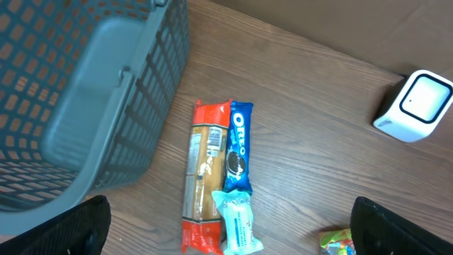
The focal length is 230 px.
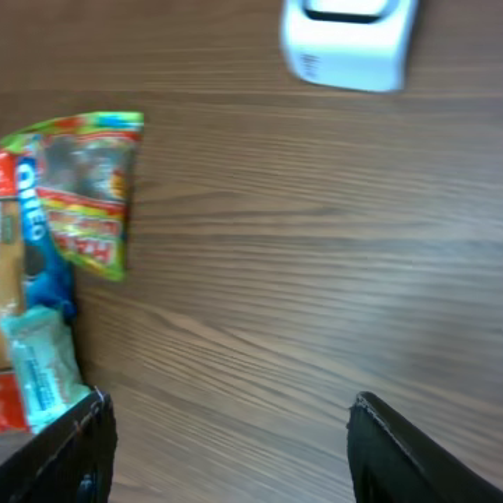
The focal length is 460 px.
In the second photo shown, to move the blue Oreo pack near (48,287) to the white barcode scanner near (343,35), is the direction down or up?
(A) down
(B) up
B
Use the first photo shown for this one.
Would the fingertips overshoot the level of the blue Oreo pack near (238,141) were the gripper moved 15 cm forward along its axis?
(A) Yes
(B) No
B
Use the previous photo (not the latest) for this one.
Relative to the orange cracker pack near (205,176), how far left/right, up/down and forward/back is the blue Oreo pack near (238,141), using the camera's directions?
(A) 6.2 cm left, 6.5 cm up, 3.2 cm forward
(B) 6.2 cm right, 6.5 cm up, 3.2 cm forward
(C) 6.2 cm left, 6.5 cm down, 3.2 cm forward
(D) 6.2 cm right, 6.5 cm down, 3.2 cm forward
B
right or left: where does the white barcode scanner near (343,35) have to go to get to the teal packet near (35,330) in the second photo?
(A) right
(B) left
B
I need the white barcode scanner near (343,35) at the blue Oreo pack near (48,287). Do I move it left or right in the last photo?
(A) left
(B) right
A
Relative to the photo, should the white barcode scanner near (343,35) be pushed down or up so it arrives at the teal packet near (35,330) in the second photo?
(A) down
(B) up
A
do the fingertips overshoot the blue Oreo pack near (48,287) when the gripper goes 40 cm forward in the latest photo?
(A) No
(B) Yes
B
